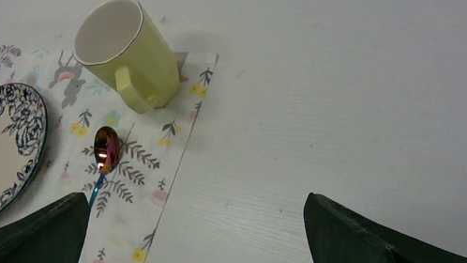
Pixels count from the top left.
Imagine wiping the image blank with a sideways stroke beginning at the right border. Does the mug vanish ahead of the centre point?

No

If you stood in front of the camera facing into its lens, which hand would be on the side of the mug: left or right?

Right

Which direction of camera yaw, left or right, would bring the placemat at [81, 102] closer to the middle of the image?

Left

